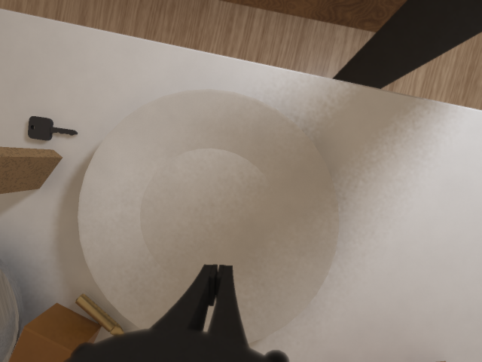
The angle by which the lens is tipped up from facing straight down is 5 deg.
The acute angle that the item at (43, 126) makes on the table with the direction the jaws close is 6 deg.
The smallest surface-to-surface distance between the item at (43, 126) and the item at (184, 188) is 39 millimetres.
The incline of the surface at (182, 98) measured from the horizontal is 22 deg.
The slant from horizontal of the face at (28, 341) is 0 deg.
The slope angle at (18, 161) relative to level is 90 deg.
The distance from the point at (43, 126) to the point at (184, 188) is 148 millimetres.
